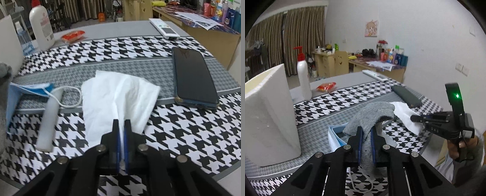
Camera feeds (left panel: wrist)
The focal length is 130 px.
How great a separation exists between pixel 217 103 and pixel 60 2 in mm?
4100

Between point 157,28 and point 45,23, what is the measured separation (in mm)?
353

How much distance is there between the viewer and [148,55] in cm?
25.9

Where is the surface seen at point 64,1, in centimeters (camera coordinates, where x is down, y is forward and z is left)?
(-272.8, 255.7, 162.5)

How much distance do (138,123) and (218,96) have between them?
138mm

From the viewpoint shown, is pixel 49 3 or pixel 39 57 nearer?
pixel 39 57

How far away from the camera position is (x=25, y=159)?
123 millimetres

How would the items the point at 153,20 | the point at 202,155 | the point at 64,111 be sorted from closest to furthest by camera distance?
1. the point at 202,155
2. the point at 64,111
3. the point at 153,20

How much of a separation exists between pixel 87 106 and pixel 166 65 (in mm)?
175

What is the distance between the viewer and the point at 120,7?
2.41 m

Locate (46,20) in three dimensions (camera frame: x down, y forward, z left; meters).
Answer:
(-0.233, 0.282, 0.227)

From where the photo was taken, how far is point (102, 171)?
0.226ft

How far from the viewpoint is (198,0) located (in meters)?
0.65

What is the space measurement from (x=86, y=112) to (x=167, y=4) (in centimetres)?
116.8

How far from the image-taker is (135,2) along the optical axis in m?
1.32

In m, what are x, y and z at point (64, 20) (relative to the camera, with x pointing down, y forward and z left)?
(-1.976, 2.566, 1.451)

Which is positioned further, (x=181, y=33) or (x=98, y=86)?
(x=181, y=33)

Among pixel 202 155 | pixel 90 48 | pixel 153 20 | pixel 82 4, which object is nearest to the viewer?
pixel 202 155

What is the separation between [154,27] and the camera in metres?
0.38

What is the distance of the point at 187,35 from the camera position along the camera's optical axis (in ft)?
1.11

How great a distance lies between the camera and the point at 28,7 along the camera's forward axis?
2262mm

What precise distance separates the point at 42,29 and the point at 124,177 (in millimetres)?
400

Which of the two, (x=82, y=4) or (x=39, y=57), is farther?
(x=82, y=4)
